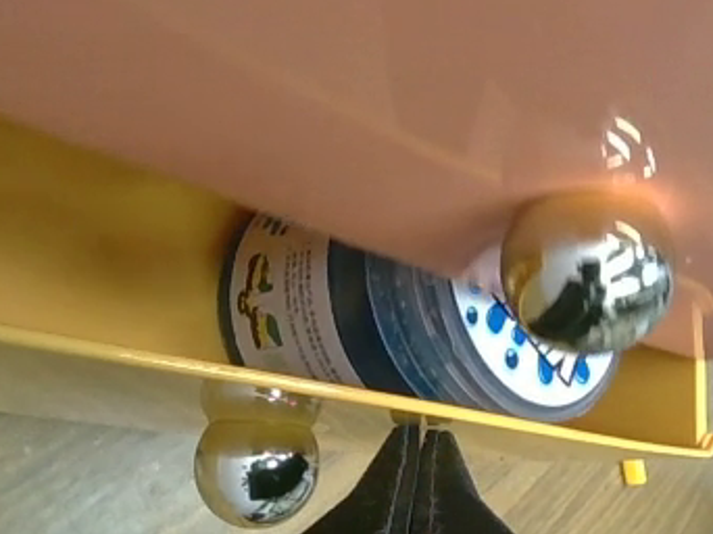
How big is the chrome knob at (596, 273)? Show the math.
Actual span ≈ 2.2 cm
Endpoints: (501, 273), (672, 273)
Span in pixels = 672 - 501 = 171 px
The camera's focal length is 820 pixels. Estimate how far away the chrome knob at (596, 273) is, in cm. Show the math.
Depth = focal length * actual span / span in pixels = 820 * 2.2 / 171 = 10.5 cm
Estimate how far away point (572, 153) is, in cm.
8.9
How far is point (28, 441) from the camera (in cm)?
24.8
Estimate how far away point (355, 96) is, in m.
0.08
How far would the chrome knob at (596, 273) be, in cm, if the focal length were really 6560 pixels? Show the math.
Depth = focal length * actual span / span in pixels = 6560 * 2.2 / 171 = 84.4 cm
